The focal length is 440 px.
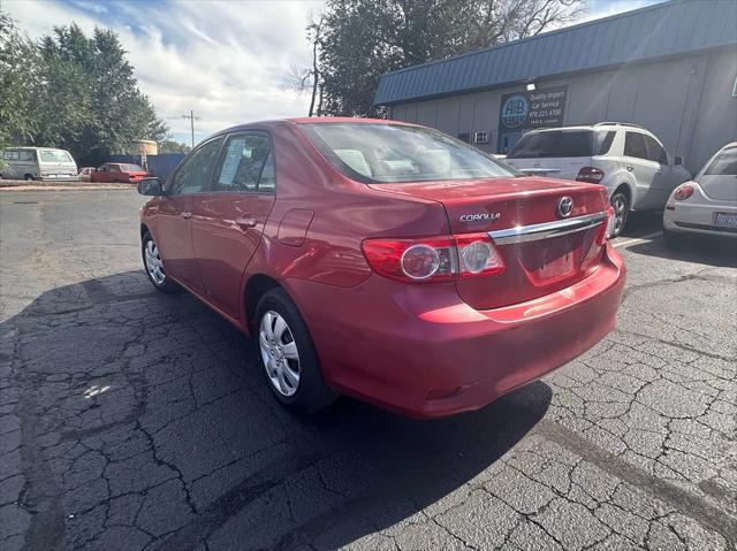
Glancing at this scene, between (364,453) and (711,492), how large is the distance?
153 cm

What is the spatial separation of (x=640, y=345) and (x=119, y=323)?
4.32 metres

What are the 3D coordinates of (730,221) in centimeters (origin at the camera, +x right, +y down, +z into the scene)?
(461, -69, 564)

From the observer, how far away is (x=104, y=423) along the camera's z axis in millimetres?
2477

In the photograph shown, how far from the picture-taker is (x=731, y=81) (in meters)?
9.54

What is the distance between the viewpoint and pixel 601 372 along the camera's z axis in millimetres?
2971

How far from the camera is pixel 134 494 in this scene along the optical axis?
1.96 metres

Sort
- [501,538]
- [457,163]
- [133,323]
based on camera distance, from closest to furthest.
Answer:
[501,538] → [457,163] → [133,323]

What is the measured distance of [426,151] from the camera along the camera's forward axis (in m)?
2.81

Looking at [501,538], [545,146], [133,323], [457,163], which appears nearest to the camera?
[501,538]

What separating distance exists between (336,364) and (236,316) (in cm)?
116

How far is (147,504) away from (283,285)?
1.13 metres

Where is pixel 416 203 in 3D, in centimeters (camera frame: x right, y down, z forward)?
(20, -30, 182)

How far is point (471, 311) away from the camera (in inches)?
71.5

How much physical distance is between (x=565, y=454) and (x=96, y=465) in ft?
7.51

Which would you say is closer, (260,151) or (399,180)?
(399,180)

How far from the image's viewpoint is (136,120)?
137 ft

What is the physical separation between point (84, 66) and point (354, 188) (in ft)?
167

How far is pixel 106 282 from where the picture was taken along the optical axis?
5.23 meters

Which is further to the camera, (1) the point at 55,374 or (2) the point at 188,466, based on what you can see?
(1) the point at 55,374

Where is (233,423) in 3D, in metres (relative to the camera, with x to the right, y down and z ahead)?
(-0.75, 0.83, 2.47)

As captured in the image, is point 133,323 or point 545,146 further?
point 545,146

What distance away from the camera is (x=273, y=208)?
247 centimetres
